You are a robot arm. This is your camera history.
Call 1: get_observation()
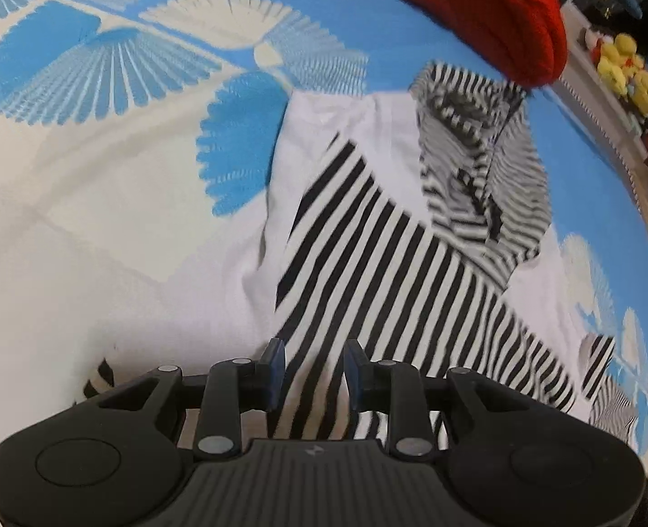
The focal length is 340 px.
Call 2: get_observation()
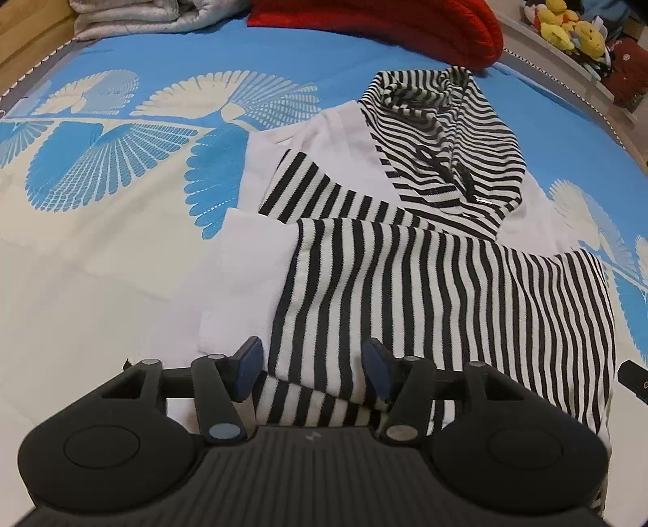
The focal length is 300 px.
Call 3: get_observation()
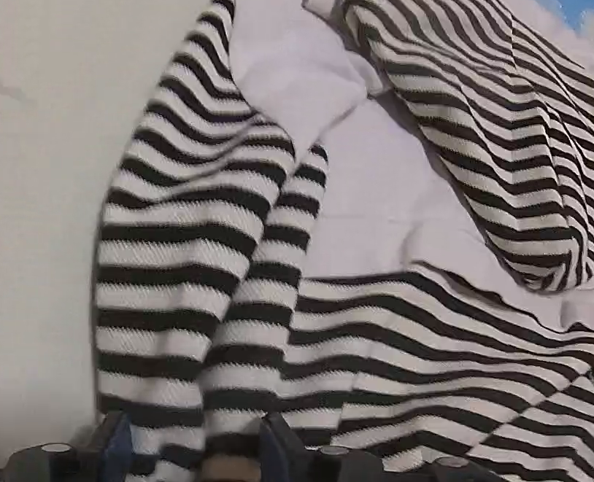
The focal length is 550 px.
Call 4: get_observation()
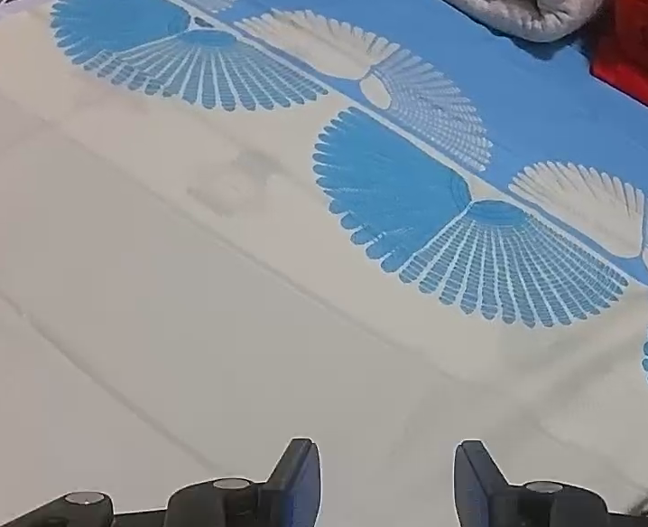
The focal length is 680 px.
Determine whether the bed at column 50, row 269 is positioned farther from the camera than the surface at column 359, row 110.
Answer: Nope.
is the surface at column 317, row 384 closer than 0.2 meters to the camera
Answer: Nope.
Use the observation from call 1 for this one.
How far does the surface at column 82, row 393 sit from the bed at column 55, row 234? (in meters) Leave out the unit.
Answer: 0.103
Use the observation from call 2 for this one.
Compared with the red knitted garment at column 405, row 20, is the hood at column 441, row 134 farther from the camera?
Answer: Nope.
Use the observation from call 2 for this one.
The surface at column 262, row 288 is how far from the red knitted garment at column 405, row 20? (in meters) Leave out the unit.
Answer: 0.628
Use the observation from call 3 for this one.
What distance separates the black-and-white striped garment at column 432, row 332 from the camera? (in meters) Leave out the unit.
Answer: 0.274
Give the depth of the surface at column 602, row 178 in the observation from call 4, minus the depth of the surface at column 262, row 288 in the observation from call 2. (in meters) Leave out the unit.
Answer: 0.439
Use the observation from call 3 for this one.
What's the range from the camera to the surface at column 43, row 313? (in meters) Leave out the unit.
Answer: 0.194
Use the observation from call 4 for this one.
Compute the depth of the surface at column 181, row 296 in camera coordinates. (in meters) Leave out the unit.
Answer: 0.394
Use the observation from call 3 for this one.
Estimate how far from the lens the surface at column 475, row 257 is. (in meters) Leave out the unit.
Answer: 0.304
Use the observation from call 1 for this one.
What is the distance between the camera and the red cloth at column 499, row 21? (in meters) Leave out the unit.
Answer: 0.441
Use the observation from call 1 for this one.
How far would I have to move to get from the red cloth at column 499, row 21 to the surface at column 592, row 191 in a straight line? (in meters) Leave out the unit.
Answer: 0.425
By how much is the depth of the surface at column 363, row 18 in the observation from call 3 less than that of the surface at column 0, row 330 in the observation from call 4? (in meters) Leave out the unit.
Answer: 0.050
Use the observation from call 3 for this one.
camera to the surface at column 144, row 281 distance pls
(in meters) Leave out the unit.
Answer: 0.200
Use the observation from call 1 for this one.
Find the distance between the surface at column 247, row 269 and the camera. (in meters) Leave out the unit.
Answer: 0.214
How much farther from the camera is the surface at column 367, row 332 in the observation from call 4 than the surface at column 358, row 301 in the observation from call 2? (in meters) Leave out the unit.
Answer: 0.201
